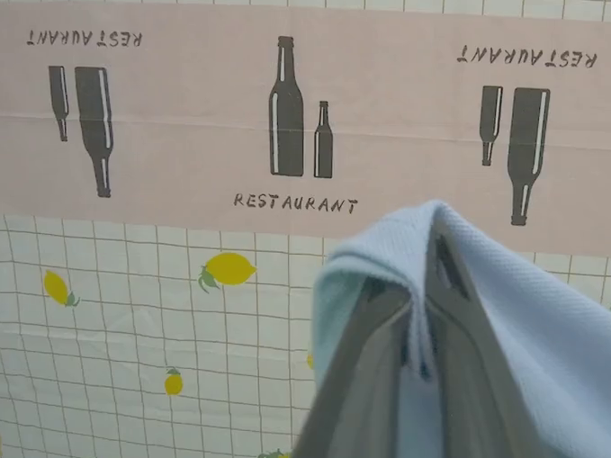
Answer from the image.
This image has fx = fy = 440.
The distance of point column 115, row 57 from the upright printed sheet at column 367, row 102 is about 13.6 inches.
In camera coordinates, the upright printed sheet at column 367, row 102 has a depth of 22.1 inches.
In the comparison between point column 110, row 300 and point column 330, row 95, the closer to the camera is point column 330, row 95.
